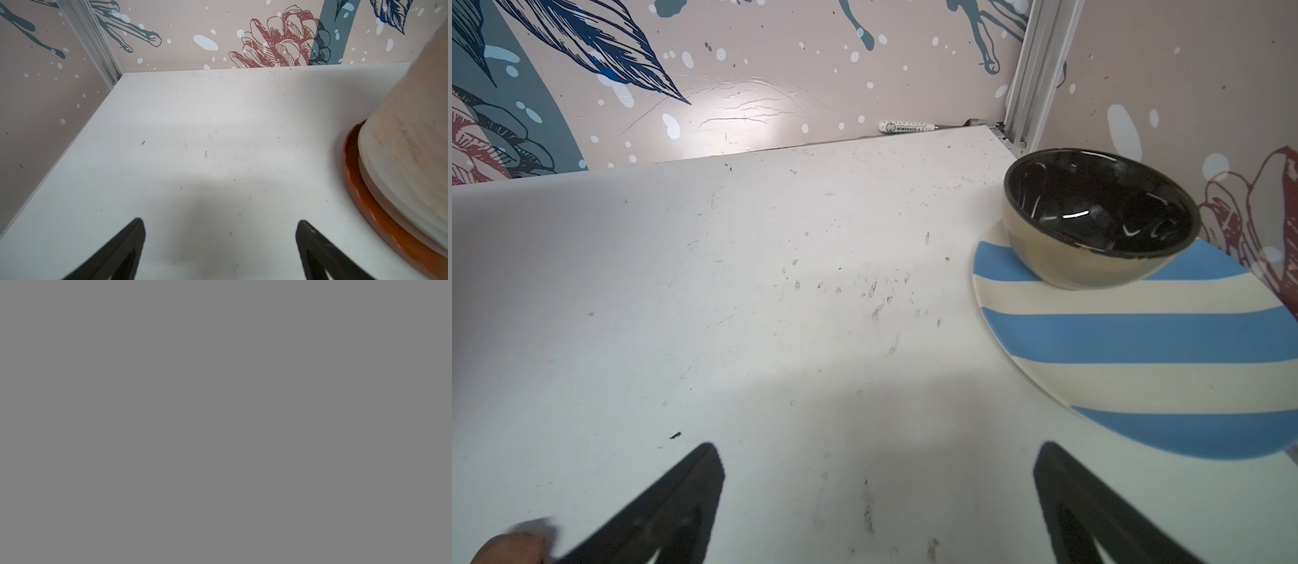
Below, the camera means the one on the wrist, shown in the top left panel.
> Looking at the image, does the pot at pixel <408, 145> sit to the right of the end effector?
Yes.
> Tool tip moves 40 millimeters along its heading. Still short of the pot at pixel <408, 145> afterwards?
Yes.
